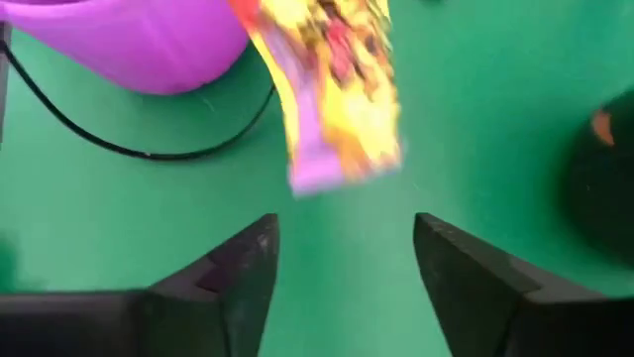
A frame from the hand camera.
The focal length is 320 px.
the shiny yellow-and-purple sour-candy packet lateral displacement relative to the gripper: left: 9 millimetres
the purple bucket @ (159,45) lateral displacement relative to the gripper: left: 101 millimetres
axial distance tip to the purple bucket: 105 millimetres
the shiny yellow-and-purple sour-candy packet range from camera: 76 millimetres
